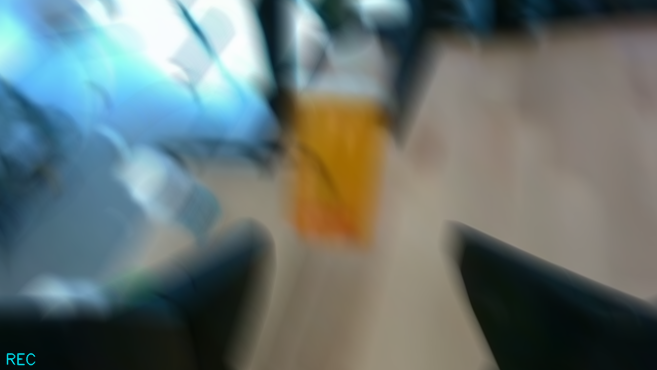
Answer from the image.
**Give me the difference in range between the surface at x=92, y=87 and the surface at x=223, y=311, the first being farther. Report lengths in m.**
Roughly 2.310 m.

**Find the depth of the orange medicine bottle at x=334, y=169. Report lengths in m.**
Roughly 0.146 m.

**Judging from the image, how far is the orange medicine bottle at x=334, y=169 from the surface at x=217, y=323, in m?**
Roughly 0.088 m.

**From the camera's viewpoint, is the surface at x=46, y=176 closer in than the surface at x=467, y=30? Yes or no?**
No.

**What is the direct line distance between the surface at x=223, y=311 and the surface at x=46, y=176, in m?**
Roughly 2.547 m.

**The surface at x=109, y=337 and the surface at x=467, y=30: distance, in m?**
Roughly 0.684 m.

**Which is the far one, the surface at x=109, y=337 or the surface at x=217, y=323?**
The surface at x=217, y=323.

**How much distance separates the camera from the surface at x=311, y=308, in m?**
Roughly 0.414 m.

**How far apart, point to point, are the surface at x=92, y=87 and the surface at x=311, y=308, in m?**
Roughly 2.745 m.

